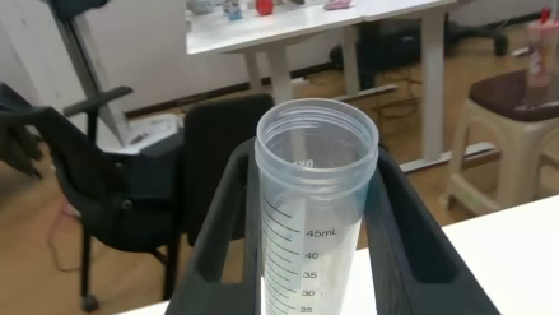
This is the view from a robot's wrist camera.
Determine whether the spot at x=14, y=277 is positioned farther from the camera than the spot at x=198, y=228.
Yes
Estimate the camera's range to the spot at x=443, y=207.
I'd say 1.55 metres.
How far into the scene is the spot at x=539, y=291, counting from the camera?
The spot at x=539, y=291 sits about 0.33 metres away.
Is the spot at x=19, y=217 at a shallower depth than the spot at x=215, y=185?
No
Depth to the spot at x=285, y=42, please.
Looks like 1.43 metres.
